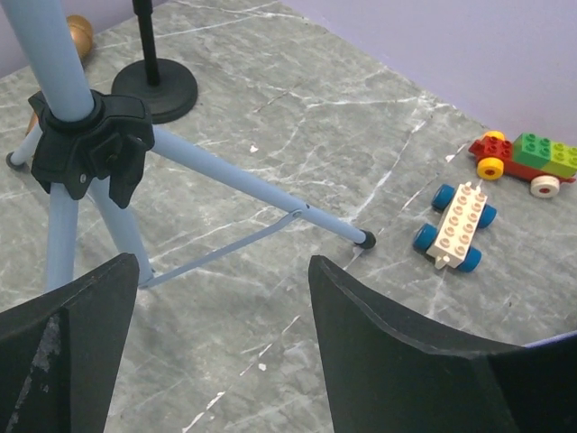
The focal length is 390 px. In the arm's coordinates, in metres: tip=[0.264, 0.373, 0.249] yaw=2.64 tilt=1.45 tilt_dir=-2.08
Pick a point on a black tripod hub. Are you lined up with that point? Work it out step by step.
Black tripod hub: at (92, 148)
Going straight down, the gripper lands at: (223, 382)
Gap right in the picture ≈ -0.070 m
Gap up in the picture ≈ 0.076 m
Picture right, in the arm's axes = (cos(yaw), sin(yaw)) = (cos(2.64), sin(2.64)) = (-0.877, 0.481)
Picture up, in the arm's axes = (-sin(yaw), cos(yaw)) = (-0.481, -0.877)
Move = gap right × picture right + gap up × picture up = -0.070 × (-0.877, 0.481) + 0.076 × (-0.481, -0.877) = (0.025, -0.100) m
Target = tip + move = (0.264, 0.373) + (0.025, -0.100) = (0.289, 0.273) m
Length of the move = √(0.025² + (-0.100)²) = 0.103 m
Lined up (within 0.02 m)? 0.103 ≥ 0.02, so no
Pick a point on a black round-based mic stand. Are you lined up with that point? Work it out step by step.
Black round-based mic stand: at (156, 80)
Going straight down, the gripper lands at: (223, 382)
Gap right in the picture ≈ -0.095 m
Gap up in the picture ≈ 0.362 m
Picture right, in the arm's axes = (cos(yaw), sin(yaw)) = (cos(2.64), sin(2.64)) = (-0.877, 0.481)
Picture up, in the arm's axes = (-sin(yaw), cos(yaw)) = (-0.481, -0.877)
Move = gap right × picture right + gap up × picture up = -0.095 × (-0.877, 0.481) + 0.362 × (-0.481, -0.877) = (-0.091, -0.363) m
Target = tip + move = (0.264, 0.373) + (-0.091, -0.363) = (0.173, 0.010) m
Length of the move = √((-0.091)² + (-0.363)²) = 0.374 m
Lined up (within 0.02 m)? 0.374 ≥ 0.02, so no
